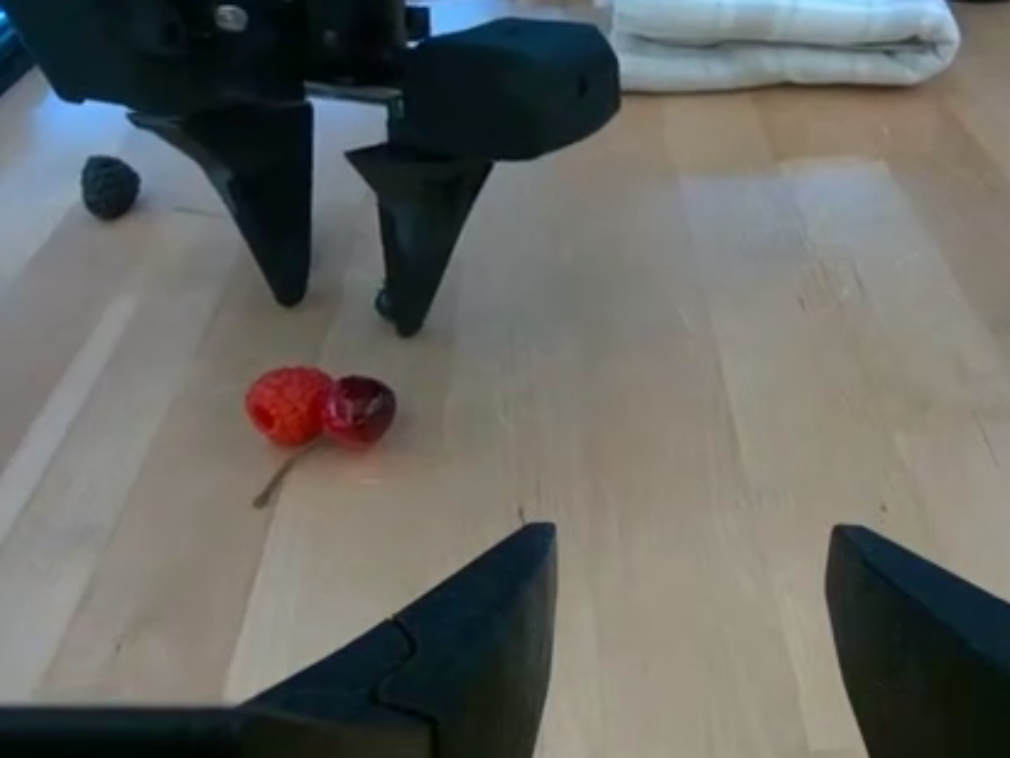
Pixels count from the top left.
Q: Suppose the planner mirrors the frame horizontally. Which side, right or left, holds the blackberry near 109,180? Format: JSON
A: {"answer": "right"}
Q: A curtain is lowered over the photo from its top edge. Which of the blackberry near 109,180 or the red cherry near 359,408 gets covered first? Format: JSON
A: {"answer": "the blackberry"}
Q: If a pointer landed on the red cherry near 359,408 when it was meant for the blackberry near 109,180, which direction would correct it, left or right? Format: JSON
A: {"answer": "left"}
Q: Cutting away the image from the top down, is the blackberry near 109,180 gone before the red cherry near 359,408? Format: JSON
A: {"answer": "yes"}
